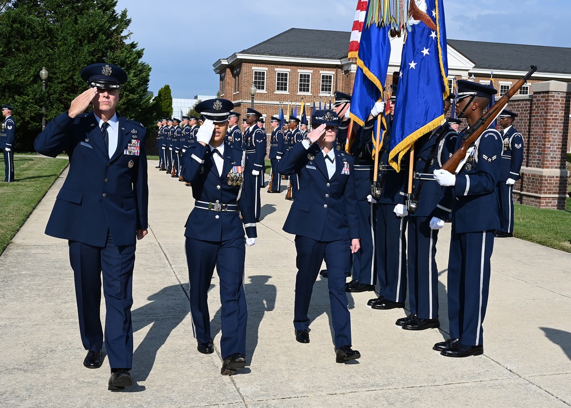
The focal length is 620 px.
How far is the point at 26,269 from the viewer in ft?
25.6

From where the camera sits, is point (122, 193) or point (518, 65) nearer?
point (122, 193)

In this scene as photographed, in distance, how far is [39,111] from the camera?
37250 mm

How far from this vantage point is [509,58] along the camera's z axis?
49.3 meters

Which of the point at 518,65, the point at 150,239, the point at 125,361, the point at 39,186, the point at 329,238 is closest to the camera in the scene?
the point at 125,361

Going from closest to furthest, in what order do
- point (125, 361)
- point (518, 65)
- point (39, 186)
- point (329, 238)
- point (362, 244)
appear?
point (125, 361)
point (329, 238)
point (362, 244)
point (39, 186)
point (518, 65)

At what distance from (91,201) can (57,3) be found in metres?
40.9

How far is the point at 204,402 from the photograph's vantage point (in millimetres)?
4035

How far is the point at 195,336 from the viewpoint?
5.05 meters

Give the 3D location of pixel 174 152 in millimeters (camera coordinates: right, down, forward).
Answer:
(-4446, -2069, 24875)

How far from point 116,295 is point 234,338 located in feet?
3.01

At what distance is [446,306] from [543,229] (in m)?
6.21

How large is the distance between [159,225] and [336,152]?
23.4 feet

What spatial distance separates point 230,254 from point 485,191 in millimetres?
2087

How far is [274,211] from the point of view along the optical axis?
14.7m

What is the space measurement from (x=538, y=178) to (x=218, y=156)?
42.9 feet

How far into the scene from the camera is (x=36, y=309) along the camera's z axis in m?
6.06

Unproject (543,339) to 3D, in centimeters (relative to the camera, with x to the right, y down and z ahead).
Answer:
(228, 120, 550)

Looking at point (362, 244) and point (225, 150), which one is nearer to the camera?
point (225, 150)

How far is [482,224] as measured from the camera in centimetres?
505

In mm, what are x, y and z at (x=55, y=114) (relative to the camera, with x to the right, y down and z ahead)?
(-13788, -5382, 37188)

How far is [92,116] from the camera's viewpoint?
4414mm

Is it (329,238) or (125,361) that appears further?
(329,238)
